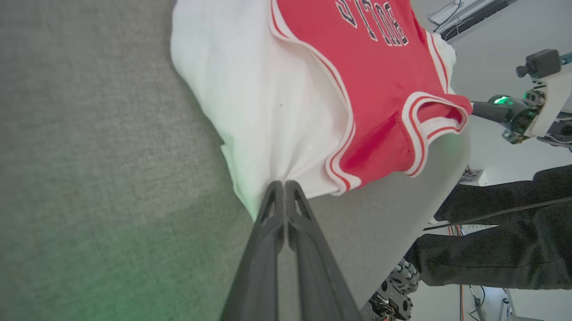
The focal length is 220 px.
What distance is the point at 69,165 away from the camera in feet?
0.301

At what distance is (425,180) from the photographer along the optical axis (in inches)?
10.85

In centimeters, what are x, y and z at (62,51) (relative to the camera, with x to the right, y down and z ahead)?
(-10.6, -4.9, 10.0)

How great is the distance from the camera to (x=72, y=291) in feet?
0.276

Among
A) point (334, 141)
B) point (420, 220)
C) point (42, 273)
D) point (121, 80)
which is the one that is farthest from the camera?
point (420, 220)

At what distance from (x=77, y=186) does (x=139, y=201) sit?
25 mm

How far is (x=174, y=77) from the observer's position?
4.95 inches

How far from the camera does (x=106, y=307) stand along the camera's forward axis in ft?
0.293

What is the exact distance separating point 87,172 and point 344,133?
0.145 m

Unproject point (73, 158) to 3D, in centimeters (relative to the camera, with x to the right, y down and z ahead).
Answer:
(-9.1, 0.2, 9.3)

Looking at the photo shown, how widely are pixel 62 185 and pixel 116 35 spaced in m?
0.082

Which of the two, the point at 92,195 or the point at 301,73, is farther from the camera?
the point at 301,73

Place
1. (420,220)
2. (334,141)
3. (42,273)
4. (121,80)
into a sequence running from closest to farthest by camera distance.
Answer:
(42,273) → (121,80) → (334,141) → (420,220)

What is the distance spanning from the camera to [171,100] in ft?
0.399

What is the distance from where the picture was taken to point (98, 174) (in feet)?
0.316

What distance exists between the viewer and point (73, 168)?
0.092m

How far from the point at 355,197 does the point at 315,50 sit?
0.408 ft

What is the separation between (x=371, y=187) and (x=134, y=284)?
187mm

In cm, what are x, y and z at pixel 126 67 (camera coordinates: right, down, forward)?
(-8.3, -4.6, 11.4)

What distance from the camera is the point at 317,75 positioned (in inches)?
6.33

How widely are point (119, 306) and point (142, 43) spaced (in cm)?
13.2

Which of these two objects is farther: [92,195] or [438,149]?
[438,149]

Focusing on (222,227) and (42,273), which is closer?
(42,273)
